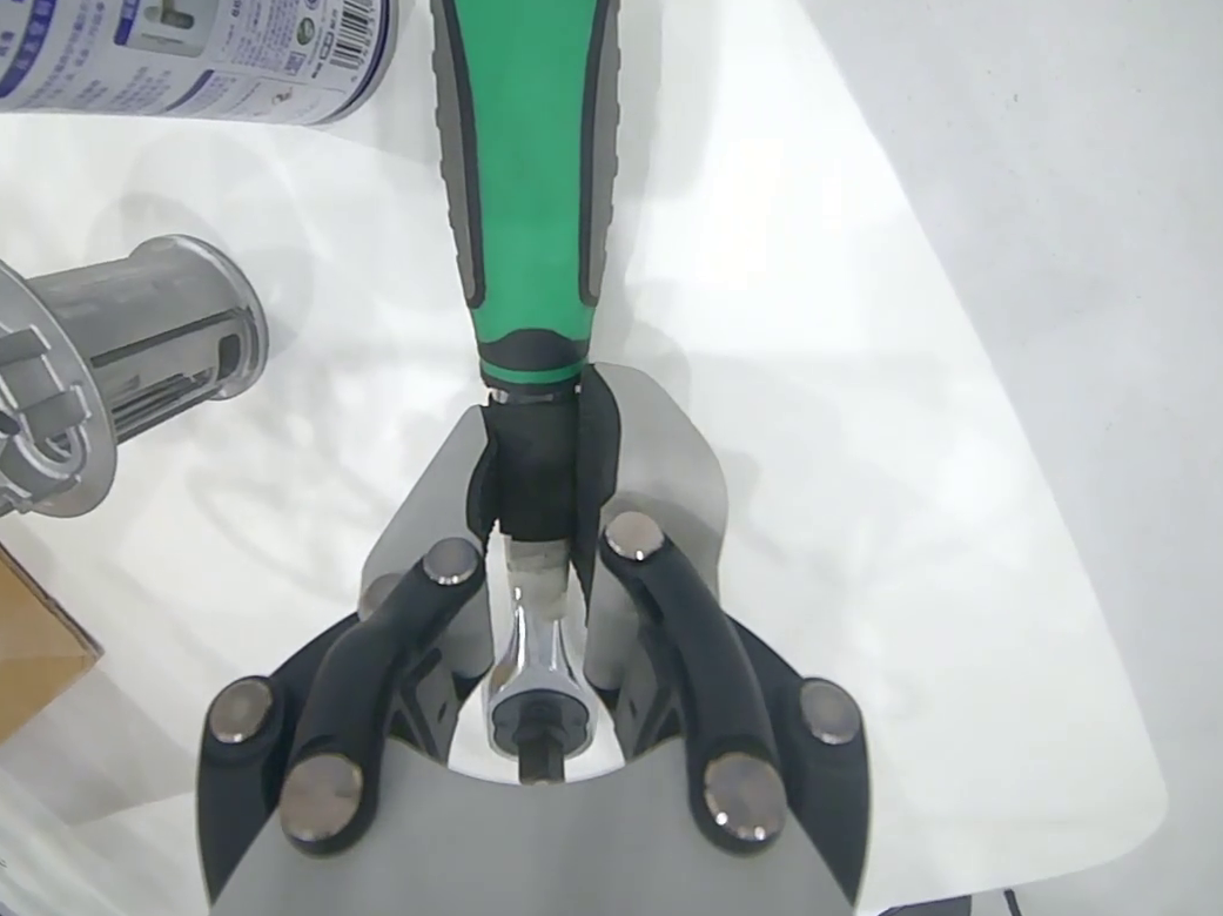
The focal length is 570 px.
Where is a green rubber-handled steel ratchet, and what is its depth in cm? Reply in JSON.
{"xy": [523, 2], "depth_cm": 7.6}
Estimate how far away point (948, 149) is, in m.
0.10
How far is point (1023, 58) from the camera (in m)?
0.09
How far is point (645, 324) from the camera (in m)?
0.13
